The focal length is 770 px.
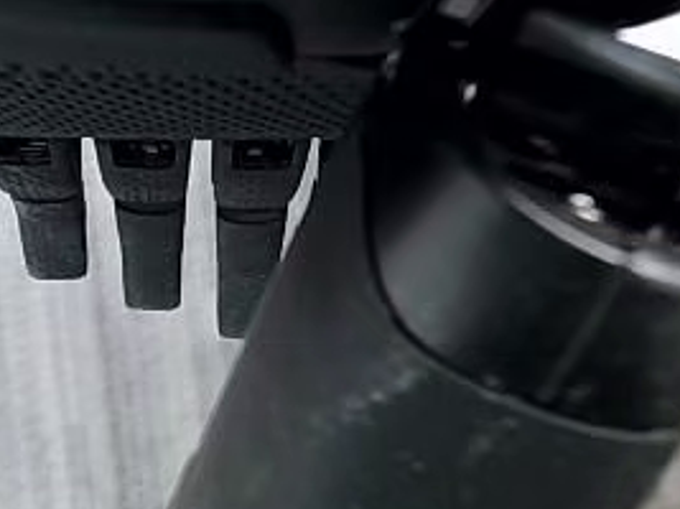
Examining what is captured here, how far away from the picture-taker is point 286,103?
0.073 m

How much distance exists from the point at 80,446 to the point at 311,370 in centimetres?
55.4

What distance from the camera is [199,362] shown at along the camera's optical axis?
0.593 metres

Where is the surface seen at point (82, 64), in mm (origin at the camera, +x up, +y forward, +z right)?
(16, 62, -21)

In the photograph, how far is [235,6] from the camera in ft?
0.180

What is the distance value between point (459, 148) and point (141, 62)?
0.088 feet

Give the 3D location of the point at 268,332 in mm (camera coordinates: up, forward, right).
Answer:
(-7, 71, -7)

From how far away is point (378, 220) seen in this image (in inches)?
2.36

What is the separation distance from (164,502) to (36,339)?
0.160 m

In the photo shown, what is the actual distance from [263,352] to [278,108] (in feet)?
0.077

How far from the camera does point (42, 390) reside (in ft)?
1.858

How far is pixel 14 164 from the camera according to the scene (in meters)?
0.117

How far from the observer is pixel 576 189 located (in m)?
0.056

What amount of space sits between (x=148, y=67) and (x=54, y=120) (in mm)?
25

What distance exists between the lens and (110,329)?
584 mm

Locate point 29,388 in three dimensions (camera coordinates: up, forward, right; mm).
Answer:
(-103, 565, -239)

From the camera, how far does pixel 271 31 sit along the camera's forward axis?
0.187 ft
